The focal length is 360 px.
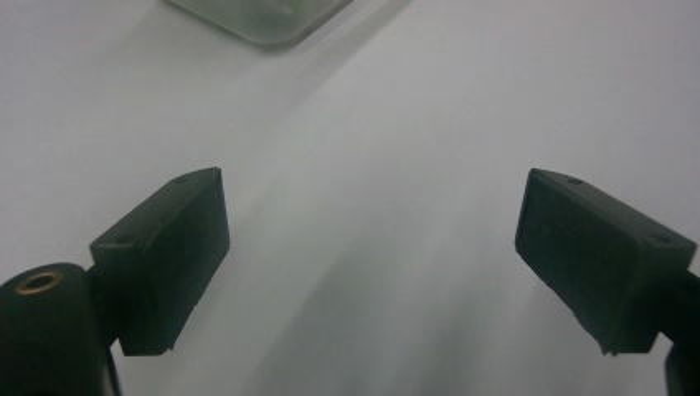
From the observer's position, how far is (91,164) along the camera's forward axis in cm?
16.9

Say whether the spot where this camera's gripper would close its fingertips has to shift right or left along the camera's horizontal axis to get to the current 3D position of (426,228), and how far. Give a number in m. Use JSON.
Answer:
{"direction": "right", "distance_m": 0.024}

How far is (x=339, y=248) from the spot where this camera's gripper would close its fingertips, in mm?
37

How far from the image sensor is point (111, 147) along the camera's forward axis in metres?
0.174

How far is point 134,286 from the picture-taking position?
0.065 m

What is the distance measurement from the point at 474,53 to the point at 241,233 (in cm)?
14.7

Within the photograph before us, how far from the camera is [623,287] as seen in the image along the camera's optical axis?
0.068 metres

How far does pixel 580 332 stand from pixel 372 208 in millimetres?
80

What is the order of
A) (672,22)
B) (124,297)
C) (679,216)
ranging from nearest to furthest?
(124,297)
(679,216)
(672,22)

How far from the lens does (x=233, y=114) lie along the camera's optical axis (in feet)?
0.583

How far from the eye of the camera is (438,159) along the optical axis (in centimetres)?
15.3

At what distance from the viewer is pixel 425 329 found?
0.117 metres

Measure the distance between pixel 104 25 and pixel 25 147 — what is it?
104 mm

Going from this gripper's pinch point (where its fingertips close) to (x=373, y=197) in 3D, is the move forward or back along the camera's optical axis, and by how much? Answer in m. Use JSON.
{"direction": "forward", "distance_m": 0.038}

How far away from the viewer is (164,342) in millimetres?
70

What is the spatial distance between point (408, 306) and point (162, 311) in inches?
3.07

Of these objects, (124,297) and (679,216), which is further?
(679,216)

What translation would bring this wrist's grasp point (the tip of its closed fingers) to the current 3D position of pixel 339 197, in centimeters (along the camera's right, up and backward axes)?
(-0.9, -0.4, -3.9)

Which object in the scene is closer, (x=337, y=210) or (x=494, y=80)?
(x=337, y=210)

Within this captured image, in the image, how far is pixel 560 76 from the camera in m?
0.172

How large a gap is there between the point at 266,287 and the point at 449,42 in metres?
0.157

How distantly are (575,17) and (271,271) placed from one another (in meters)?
0.207

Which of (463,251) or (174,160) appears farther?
(174,160)

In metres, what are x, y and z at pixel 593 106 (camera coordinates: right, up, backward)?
(0.110, 0.041, -0.160)

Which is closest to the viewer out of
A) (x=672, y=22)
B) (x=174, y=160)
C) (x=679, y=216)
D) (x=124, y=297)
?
(x=124, y=297)

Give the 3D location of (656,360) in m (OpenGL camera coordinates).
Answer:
(0.089, -0.047, -0.103)

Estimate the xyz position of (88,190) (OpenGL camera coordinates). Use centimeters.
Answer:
(-11.9, 0.4, -16.1)
